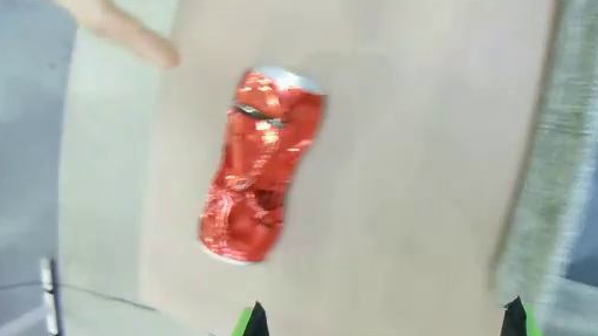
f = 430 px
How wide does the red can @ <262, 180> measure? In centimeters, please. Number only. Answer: 4.8
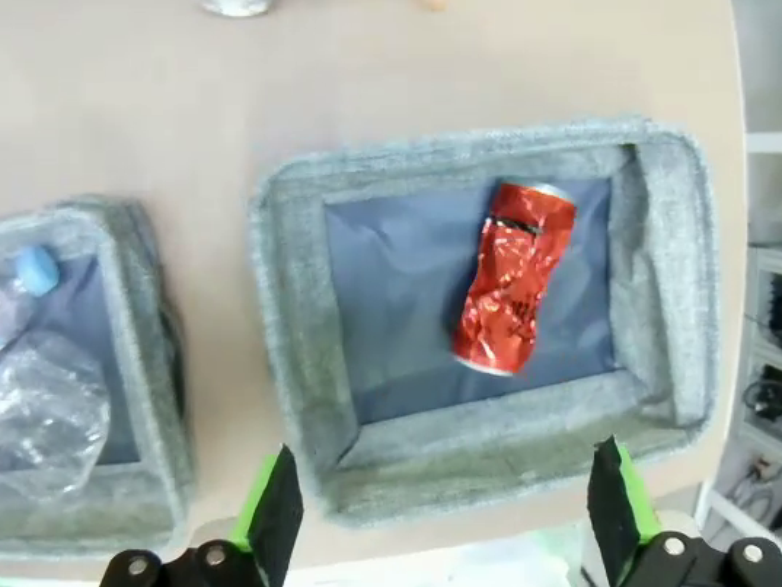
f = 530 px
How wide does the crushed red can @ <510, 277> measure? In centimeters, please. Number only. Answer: 4.8
